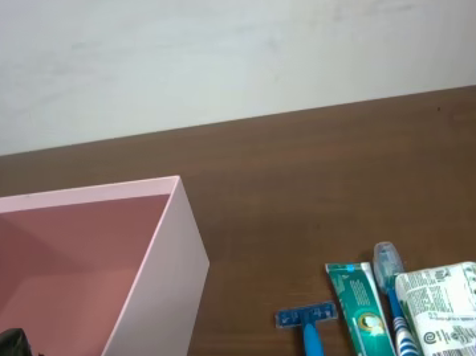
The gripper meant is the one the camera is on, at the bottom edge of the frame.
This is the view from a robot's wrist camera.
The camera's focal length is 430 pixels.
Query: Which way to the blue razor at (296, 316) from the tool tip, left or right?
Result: Right.
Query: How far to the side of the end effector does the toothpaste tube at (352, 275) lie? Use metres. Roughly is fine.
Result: 0.08 metres right.
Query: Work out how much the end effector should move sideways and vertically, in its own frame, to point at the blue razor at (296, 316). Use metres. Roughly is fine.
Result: 0.04 metres right and 0.13 metres down.
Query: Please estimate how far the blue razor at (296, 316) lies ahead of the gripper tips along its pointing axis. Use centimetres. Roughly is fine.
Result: 17 centimetres.
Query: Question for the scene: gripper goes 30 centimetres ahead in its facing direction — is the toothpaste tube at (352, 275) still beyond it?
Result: No.
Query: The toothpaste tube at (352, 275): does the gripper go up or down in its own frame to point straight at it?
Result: Down.
